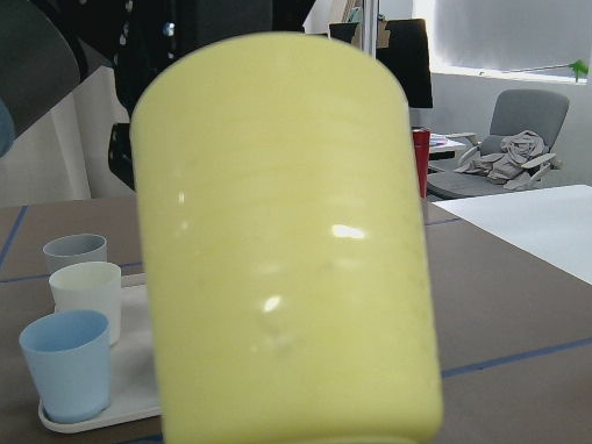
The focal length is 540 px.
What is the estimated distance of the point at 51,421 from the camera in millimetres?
484

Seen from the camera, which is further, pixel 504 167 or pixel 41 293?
pixel 504 167

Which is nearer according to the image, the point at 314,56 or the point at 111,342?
the point at 314,56

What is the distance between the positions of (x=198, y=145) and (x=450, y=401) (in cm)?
47.3

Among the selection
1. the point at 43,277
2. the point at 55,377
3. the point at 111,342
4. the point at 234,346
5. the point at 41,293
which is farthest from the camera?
the point at 43,277

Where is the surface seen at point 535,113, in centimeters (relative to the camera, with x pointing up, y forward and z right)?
(54.7, 274.2, 120.2)

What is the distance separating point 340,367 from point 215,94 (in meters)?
0.063

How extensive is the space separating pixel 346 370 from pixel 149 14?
14.5 centimetres

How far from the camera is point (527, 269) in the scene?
79.7cm

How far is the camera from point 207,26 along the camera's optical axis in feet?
0.526

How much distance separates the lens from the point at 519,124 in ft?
9.268

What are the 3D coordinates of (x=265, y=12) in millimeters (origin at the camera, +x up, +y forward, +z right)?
(66, 168, -9)

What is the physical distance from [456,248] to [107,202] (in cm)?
71.1

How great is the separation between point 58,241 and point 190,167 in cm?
64.7

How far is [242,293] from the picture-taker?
0.104 m

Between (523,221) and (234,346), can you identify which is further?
(523,221)

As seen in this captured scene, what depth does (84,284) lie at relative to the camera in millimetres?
612

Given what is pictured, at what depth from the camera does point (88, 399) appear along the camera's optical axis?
1.577 feet

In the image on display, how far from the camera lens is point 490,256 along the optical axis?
0.840m

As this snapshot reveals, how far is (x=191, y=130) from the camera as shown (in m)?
0.116

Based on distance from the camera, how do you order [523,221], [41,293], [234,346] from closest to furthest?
[234,346] < [41,293] < [523,221]

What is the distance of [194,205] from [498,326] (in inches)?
23.92

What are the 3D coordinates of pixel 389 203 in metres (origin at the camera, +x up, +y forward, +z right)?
(0.004, 0.118, 0.020)
